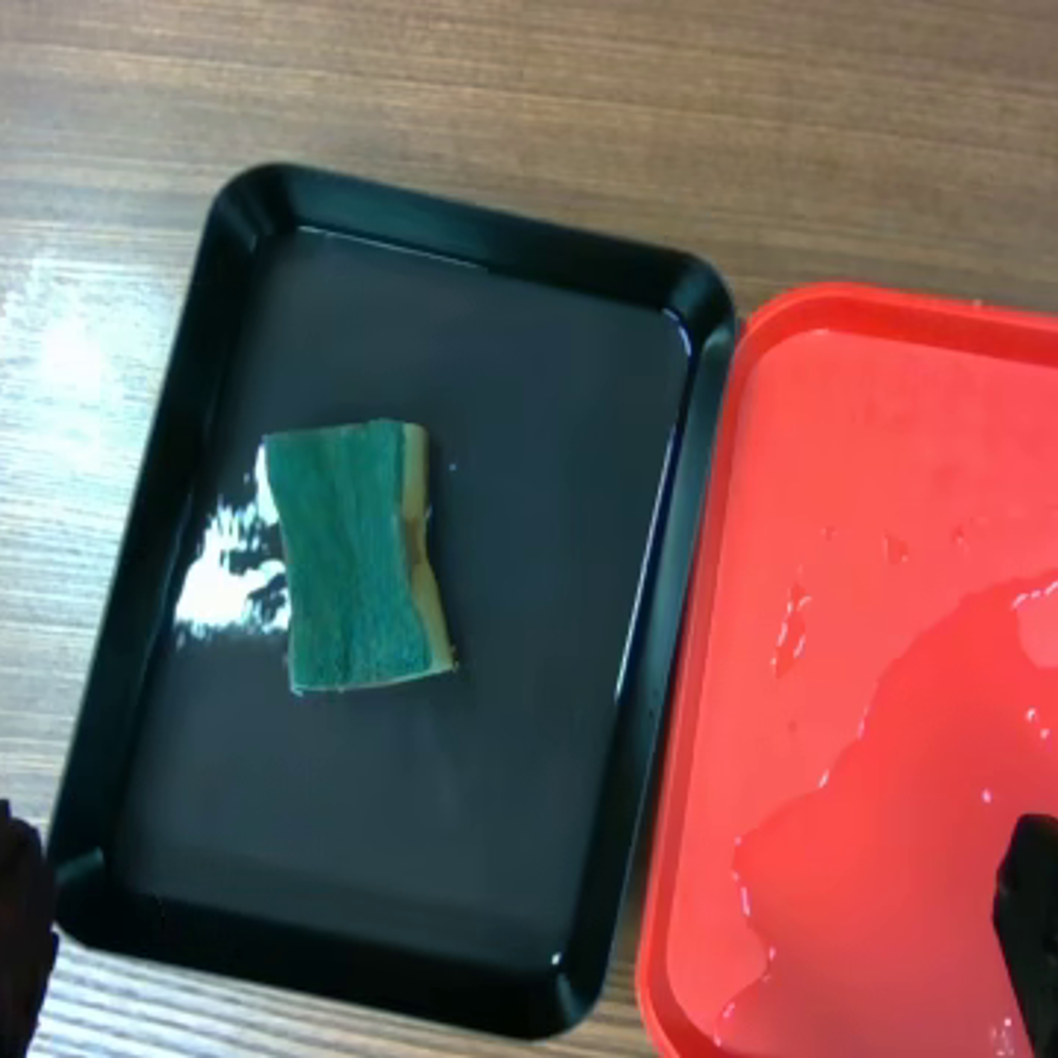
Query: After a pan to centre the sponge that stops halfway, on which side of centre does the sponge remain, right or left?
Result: left
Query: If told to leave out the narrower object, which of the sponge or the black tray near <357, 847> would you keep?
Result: the black tray
